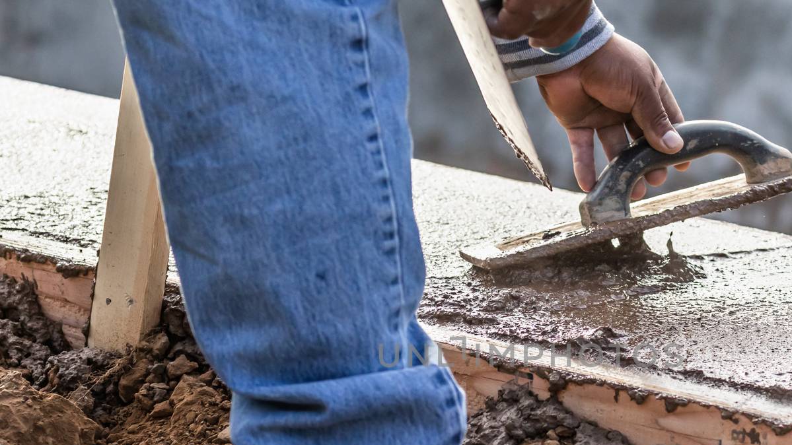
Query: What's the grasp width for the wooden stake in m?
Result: 0.06
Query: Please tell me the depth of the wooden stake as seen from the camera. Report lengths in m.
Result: 1.44
